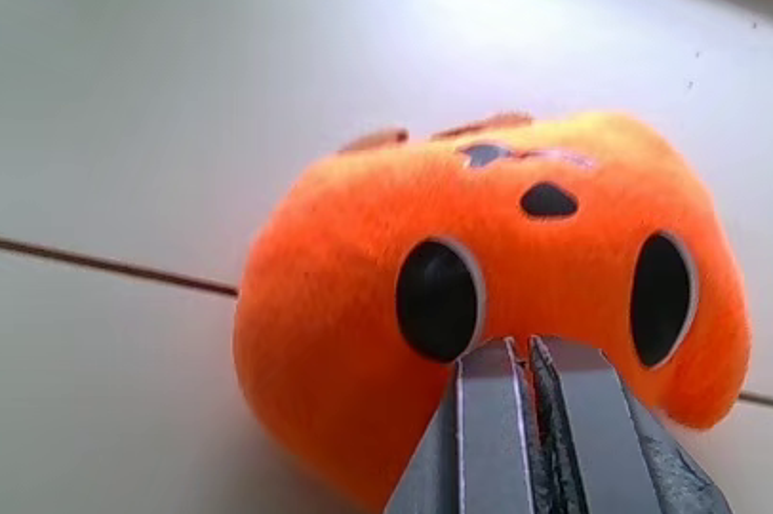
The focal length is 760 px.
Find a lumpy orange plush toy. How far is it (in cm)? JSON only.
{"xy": [408, 254], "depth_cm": 10.8}
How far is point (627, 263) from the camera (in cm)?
12.2
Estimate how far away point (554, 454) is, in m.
0.07
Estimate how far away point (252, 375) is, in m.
0.13
